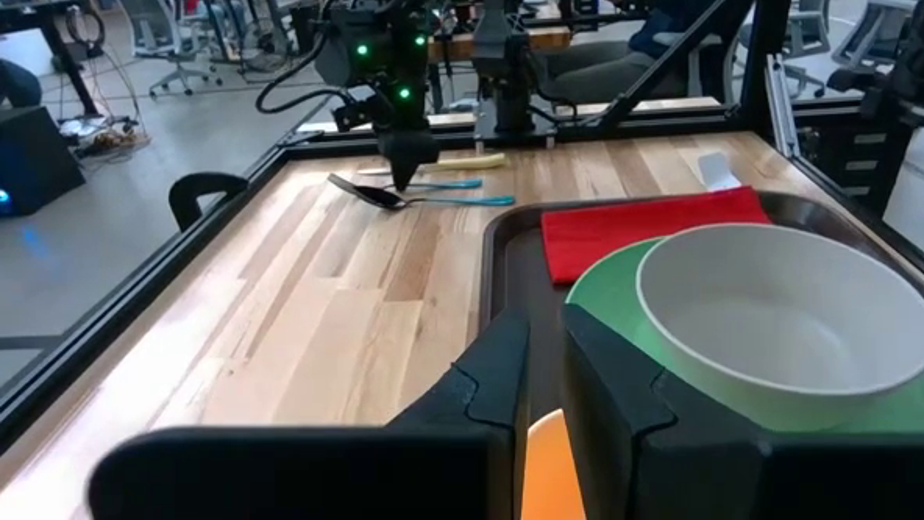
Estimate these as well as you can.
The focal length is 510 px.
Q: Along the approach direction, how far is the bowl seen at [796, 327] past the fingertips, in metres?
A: 0.238 metres
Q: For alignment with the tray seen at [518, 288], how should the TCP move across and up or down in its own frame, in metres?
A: right 0.004 metres, down 0.148 metres
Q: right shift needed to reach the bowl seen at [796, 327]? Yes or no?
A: yes
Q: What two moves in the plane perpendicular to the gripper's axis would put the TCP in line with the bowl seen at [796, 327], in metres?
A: right 0.210 metres, down 0.133 metres
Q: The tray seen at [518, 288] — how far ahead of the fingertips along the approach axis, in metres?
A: 0.340 metres
